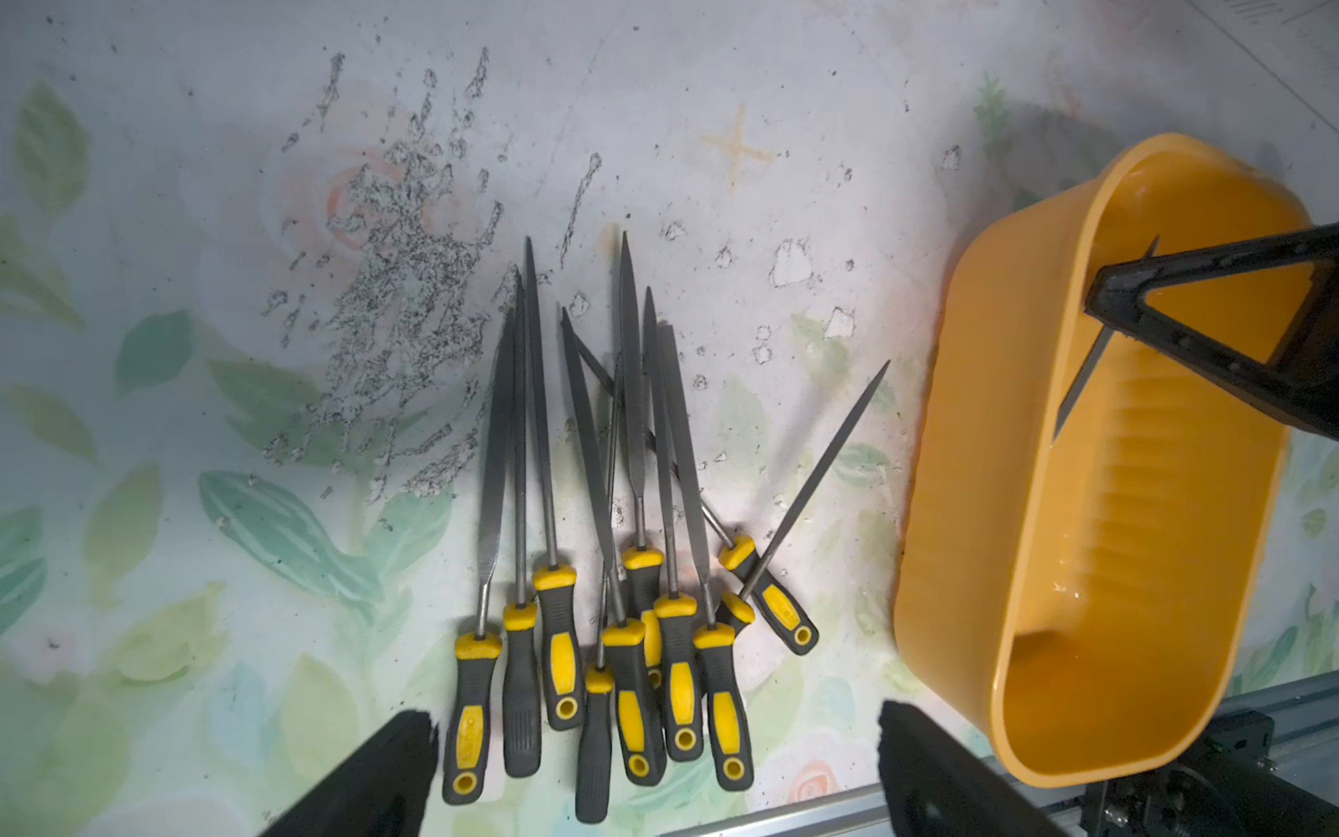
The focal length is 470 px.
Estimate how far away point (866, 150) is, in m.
0.204
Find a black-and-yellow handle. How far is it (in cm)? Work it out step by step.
Position in the image: (560, 652)
Edge pixels: (554, 567), (564, 730)
Size in the image = √((564 - 554)² + (730 - 567)²) = 163 px
Actual size ≈ 6.0 cm
Depth = focal length × actual size / size in the image = 470 × 6.0 / 163 = 17.3 cm
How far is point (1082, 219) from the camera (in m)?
0.163
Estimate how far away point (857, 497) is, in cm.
22.7
